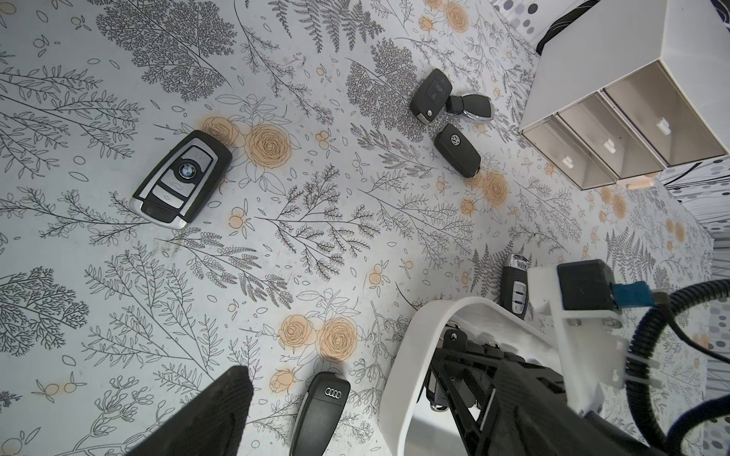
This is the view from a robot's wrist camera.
In a depth image where larger numbers mean farther from the camera, which would have the larger value, the BMW key fob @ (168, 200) or the car key @ (429, 98)?
Options: the car key | the BMW key fob
=> the car key
A rangefinder aimed at the BMW key fob accidentally measured the car key @ (429, 98) instead. Is the resulting reading for the BMW key fob too low or too high?
Options: too low | too high
=> too high
An arrow in the image starts at the car key @ (429, 98) and ends at the BMW key fob. Ignoring vertical movement, which way does it point, left or right?
Options: left | right
=> left
Would lifting the BMW key fob straight up in the picture leave it on the right side of the image?
Options: no | yes
=> no
Would packing the car key @ (429, 98) away shrink the tally of items right of the gripper in the camera's view?
Options: yes | no
=> yes
